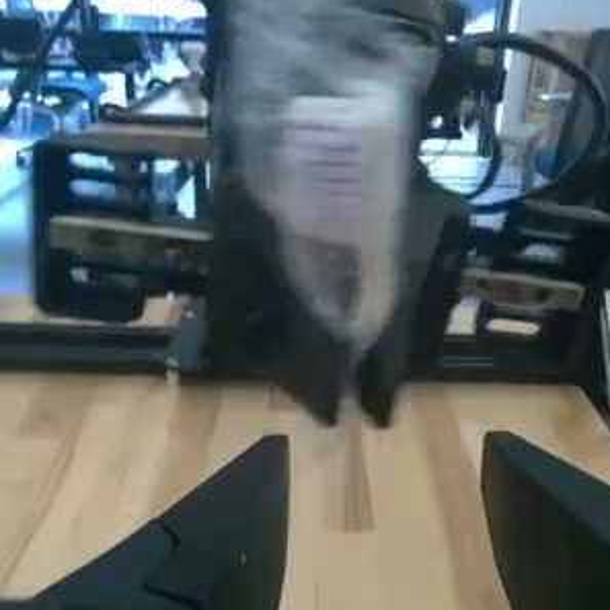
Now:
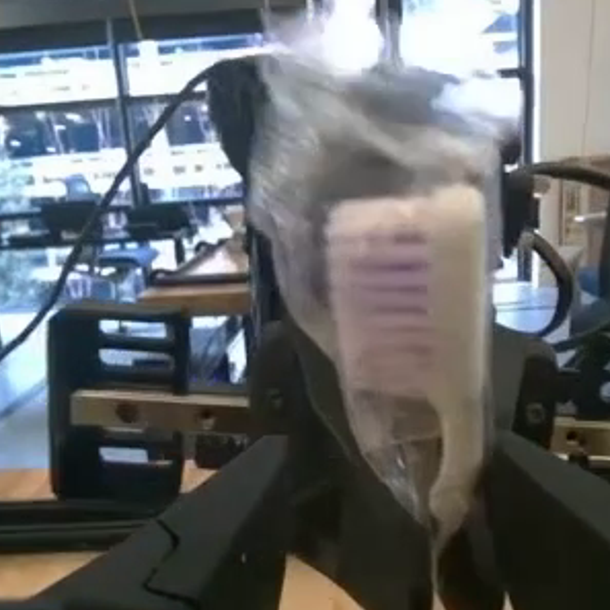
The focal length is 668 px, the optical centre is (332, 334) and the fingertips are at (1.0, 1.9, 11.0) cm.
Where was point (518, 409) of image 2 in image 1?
[434, 259]
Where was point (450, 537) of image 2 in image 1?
[365, 350]
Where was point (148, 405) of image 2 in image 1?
[119, 233]
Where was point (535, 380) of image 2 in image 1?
[452, 236]
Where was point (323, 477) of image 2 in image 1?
[271, 302]
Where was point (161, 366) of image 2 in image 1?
[129, 199]
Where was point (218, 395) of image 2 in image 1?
[181, 229]
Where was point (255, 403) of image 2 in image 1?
[216, 239]
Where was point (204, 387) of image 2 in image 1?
[167, 220]
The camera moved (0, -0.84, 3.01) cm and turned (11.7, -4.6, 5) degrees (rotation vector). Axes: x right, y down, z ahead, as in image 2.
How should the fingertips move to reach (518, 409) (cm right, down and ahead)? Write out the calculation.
Match in image 1: (434, 259)
Lens distortion: small
Without the rotation = (434, 259) rotated by (-11.7, 4.6, -5) degrees = (488, 385)
Shift in x = 488 − 518 = -30 px
Pixels from centre = 488 − 332 = 156 px
Depth = (focal length × move right − pixels from centre × move ahead) / shift = (668 × 0 − 156 × 3.01) / (-30) = (0 − 469.56) / (-30) = -469.56 / (-30) = 15.7 cm
Right of the camera = (x − centre x) × depth / focal length = (518 − 332) × 15.7 / 668 = 4.4 cm
Down from the camera = (y − centre y) × depth / focal length = (409 − 334) × 15.7 / 668 = 1.8 cm
Offset = (right, down, depth) − fingertips = (4.4, 1.8, 15.7) − (1.0, 1.9, 11.0) = (3.4, -0.1, 4.7) cm
Would the fingertips close on that exact spot? no
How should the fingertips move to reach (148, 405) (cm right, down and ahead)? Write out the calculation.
Match in image 1: (119, 233)
Lens distortion: small
Without the rotation = (119, 233) rotated by (-11.7, 4.6, -5) degrees = (176, 387)
Shift in x = 176 − 148 = 28 px
Pixels from centre = 176 − 332 = -156 px
Depth = (focal length × move right − pixels from centre × move ahead) / shift = (668 × 0 − (-156) × 3.01) / 28 = (0 − (-469.56)) / 28 = 469.56 / 28 = 16.8 cm
Right of the camera = (x − centre x) × depth / focal length = (148 − 332) × 16.8 / 668 = -4.6 cm
Down from the camera = (y − centre y) × depth / focal length = (405 − 334) × 16.8 / 668 = 1.8 cm
Offset = (right, down, depth) − fingertips = (-4.6, 1.8, 16.8) − (1.0, 1.9, 11.0) = (-5.6, -0.1, 5.8) cm
Would the fingertips close on that exact spot? no
